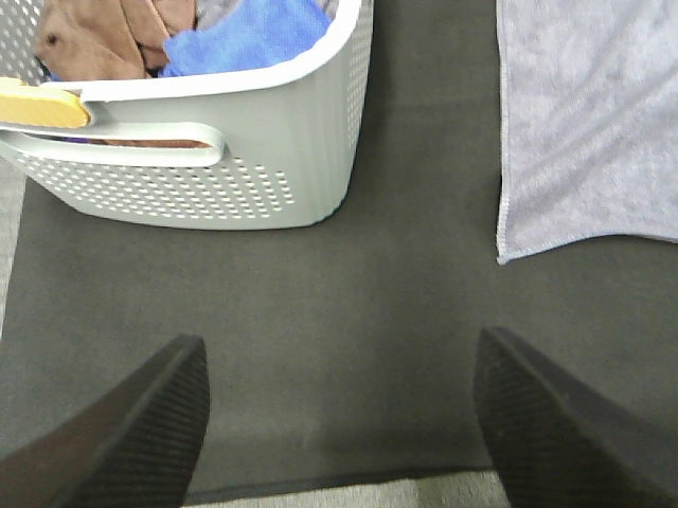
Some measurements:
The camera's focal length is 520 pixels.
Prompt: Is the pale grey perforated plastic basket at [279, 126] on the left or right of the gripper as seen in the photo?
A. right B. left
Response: B

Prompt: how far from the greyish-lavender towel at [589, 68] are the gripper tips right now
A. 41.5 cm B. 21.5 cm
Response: A

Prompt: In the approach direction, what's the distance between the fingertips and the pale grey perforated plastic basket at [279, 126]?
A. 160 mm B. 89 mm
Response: A

